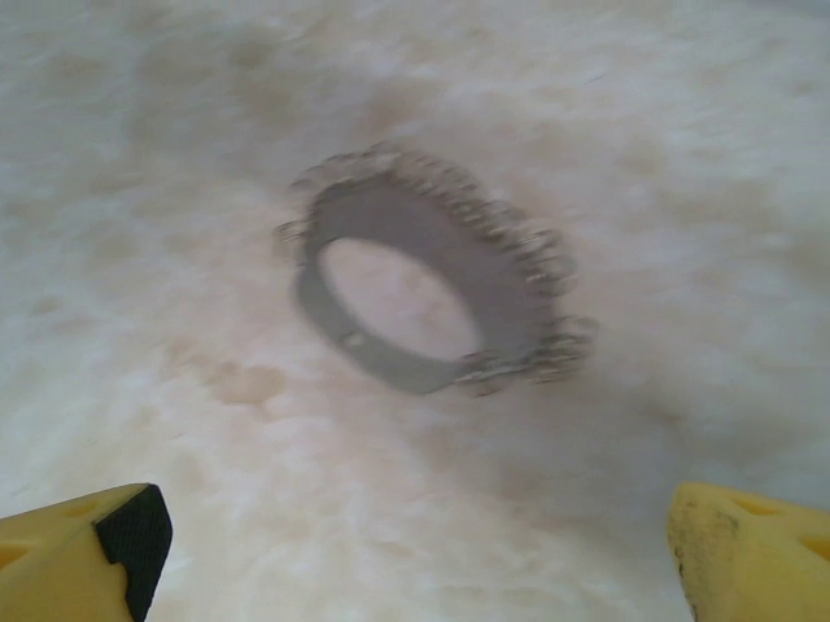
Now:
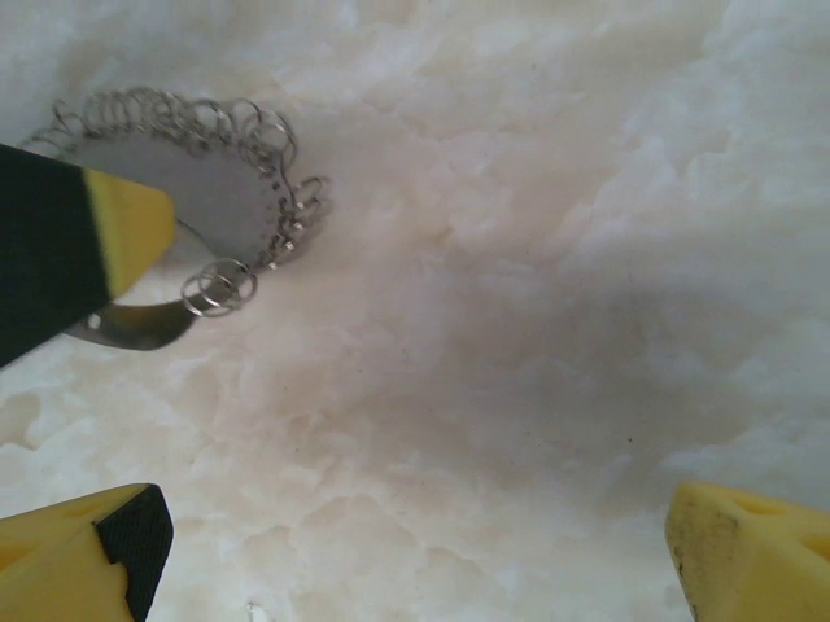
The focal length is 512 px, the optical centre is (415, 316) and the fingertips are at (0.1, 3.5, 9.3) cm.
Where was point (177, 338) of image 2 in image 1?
[427, 393]
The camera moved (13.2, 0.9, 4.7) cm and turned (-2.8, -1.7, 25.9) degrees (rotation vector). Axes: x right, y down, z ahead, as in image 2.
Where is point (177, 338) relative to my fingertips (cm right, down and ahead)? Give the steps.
In image 1: (427, 393)
Lens distortion: small
Without the rotation = (427, 393) rotated by (2.8, 1.7, -25.9) degrees = (468, 352)
Disparity in x = 468 - 177 = 291 px
Pixels from centre = 468 - 415 = 53 px
Depth = (focal length * move right - pixels from centre * move ahead) / disparity = (512 * 13.2 - 53 * 4.7) / 291 = (6758.4 - 249.1) / 291 = 6509.3 / 291 = 22.4 cm
Right of the camera = (x - centre x) * depth / focal length = (177 - 415) * 22.4 / 512 = -10.4 cm
Down from the camera = (y - centre y) * depth / focal length = (338 - 316) * 22.4 / 512 = 1.0 cm
Offset = (right, down, depth) - fingertips = (-10.4, 1.0, 22.4) - (0.1, 3.5, 9.3) = (-10.5, -2.5, 13.1) cm
Between the fingers? no
